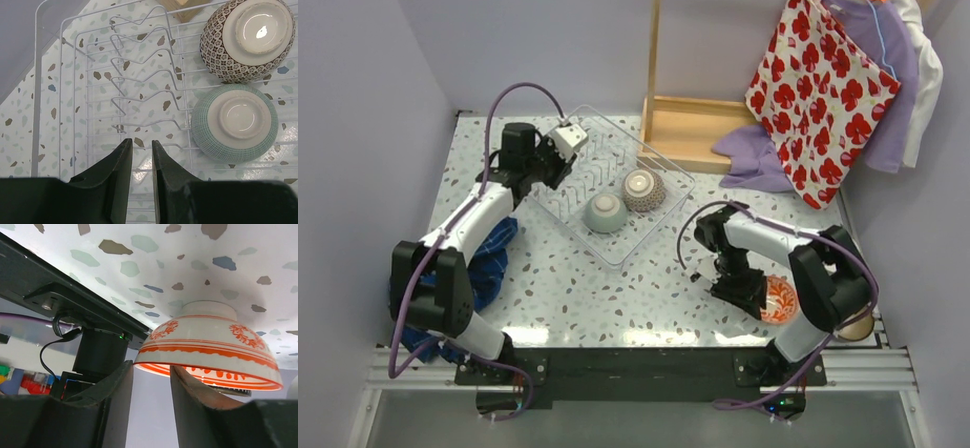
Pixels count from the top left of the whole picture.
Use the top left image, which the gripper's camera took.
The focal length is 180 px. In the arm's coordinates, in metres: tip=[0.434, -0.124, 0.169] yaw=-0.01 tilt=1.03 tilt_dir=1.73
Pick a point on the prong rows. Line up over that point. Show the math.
Prong rows: at (143, 100)
Where the gripper would land: (171, 143)
Offset right in the picture ≈ -0.047 m
Offset up in the picture ≈ 0.074 m
Picture right, in the arm's axes = (cos(yaw), sin(yaw)) = (cos(-0.01), sin(-0.01)) = (1.000, -0.010)
Picture up, in the arm's axes = (-sin(yaw), cos(yaw)) = (0.010, 1.000)
Move = offset right * picture right + offset up * picture up = -0.047 * (1.000, -0.010) + 0.074 * (0.010, 1.000) = (-0.046, 0.074) m
Goal = tip + move = (0.434, -0.124) + (-0.046, 0.074) = (0.388, -0.050) m
Length of the move = sqrt((-0.046)^2 + 0.074^2) = 0.087 m
Lined up before the move (within 0.02 m)? 0.087 >= 0.02, so no
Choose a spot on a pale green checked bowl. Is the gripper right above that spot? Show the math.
Pale green checked bowl: at (235, 123)
Where the gripper would land: (171, 143)
Offset right in the picture ≈ 0.086 m
Offset up in the picture ≈ 0.023 m
Picture right, in the arm's axes = (cos(yaw), sin(yaw)) = (cos(-0.01), sin(-0.01)) = (1.000, -0.010)
Picture up, in the arm's axes = (-sin(yaw), cos(yaw)) = (0.010, 1.000)
Move = offset right * picture right + offset up * picture up = 0.086 * (1.000, -0.010) + 0.023 * (0.010, 1.000) = (0.086, 0.022) m
Goal = tip + move = (0.434, -0.124) + (0.086, 0.022) = (0.520, -0.102) m
Length of the move = sqrt(0.086^2 + 0.022^2) = 0.089 m
Lined up (within 0.02 m)? 0.089 >= 0.02, so no
